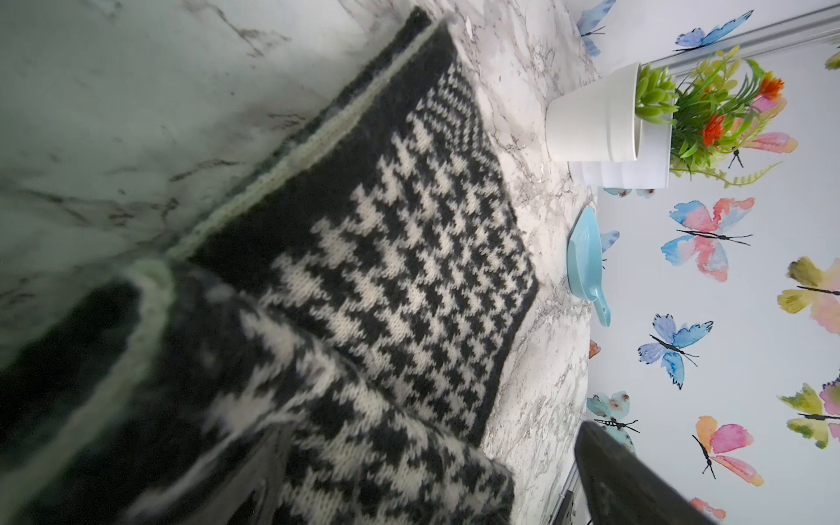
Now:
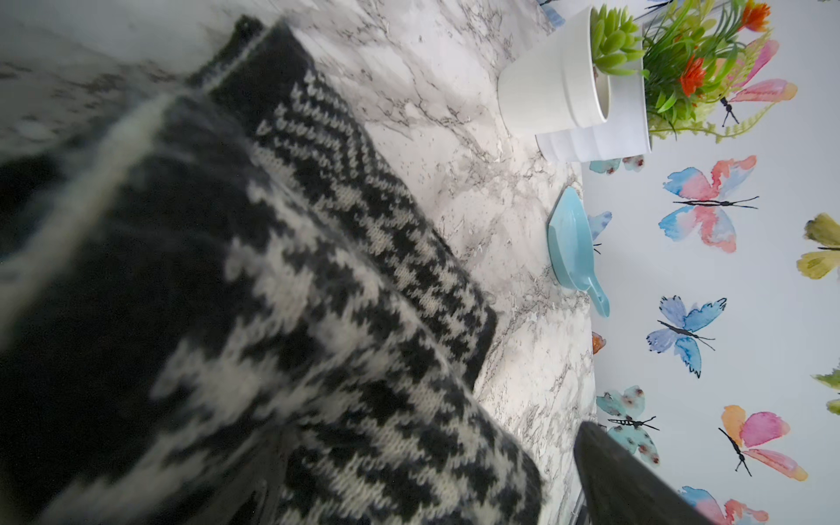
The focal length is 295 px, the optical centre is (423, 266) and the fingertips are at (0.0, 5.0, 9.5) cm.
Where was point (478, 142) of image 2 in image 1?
[528, 165]
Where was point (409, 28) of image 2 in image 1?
[493, 70]
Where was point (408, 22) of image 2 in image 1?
[493, 65]
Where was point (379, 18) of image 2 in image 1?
[476, 64]
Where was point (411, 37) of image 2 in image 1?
[494, 77]
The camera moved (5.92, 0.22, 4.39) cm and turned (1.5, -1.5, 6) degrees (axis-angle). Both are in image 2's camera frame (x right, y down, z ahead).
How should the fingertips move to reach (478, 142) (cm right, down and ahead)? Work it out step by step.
In image 1: (528, 165)
Lens distortion: small
Without the rotation = (528, 165) rotated by (-1.5, 1.5, -6) degrees = (525, 162)
Parallax in x = 525 - 478 = 47 px
Pixels from centre = 525 - 423 = 102 px
Depth = (focal length * move right - pixels from centre * move ahead) / parallax = (295 * 5.92 - 102 * 4.39) / 47 = (1746.4 - 447.78) / 47 = 1298.62 / 47 = 27.6 cm
Right of the camera ~ 5.2 cm
Down from the camera ~ -11.0 cm
Offset = (right, down, depth) - fingertips = (5.2, -11.0, 27.6) - (0.0, 5.0, 9.5) = (5.2, -16.0, 18.1) cm
If I closed now, would that point be between the fingertips? no
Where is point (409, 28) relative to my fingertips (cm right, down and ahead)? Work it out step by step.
In image 1: (493, 70)
Lens distortion: small
Without the rotation = (493, 70) rotated by (-1.5, 1.5, -6) degrees = (480, 73)
Parallax in x = 480 - 409 = 71 px
Pixels from centre = 480 - 423 = 57 px
Depth = (focal length * move right - pixels from centre * move ahead) / parallax = (295 * 5.92 - 57 * 4.39) / 71 = (1746.4 - 250.23) / 71 = 1496.17 / 71 = 21.1 cm
Right of the camera ~ -1.0 cm
Down from the camera ~ -16.0 cm
Offset = (right, down, depth) - fingertips = (-1.0, -16.0, 21.1) - (0.0, 5.0, 9.5) = (-1.0, -21.0, 11.6) cm
If I closed now, would that point be between the fingertips? no
